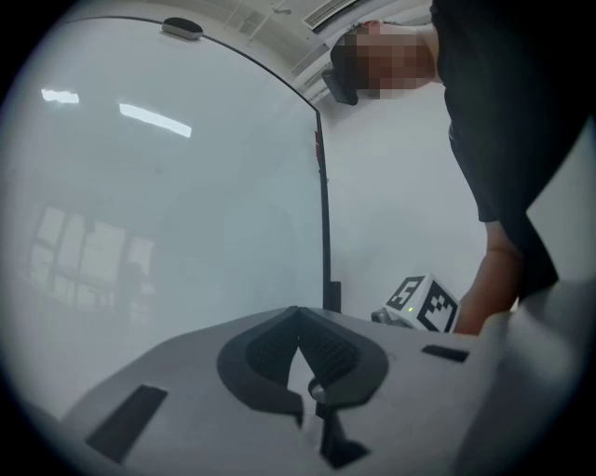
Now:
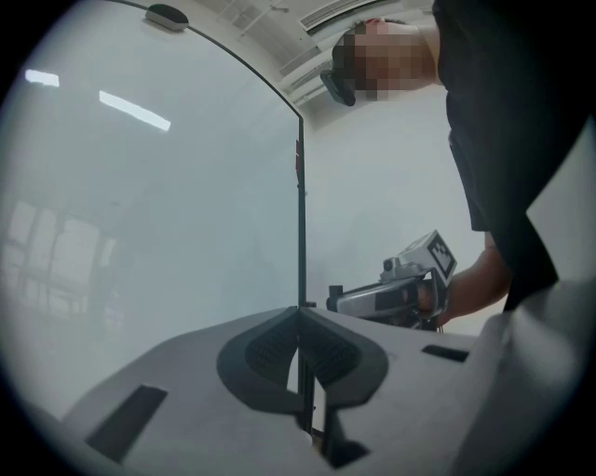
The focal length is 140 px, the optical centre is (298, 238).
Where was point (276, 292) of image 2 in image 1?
[301, 268]
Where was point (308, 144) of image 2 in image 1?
[327, 138]
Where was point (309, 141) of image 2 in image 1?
[327, 136]
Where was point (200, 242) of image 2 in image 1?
[232, 213]
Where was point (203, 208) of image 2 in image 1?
[235, 185]
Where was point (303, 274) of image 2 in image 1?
[327, 254]
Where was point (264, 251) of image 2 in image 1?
[289, 227]
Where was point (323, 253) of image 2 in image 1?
[346, 247]
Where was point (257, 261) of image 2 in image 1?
[283, 236]
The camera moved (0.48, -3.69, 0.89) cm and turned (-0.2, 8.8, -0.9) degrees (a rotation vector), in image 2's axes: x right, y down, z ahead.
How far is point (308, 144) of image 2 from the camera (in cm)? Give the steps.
Same point in image 1: (327, 138)
Lens distortion: too large to triangulate
Depth ≈ 116.3 cm
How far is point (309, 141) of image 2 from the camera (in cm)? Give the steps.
Same point in image 1: (327, 136)
Lens distortion: too large to triangulate
Depth ≈ 118.8 cm
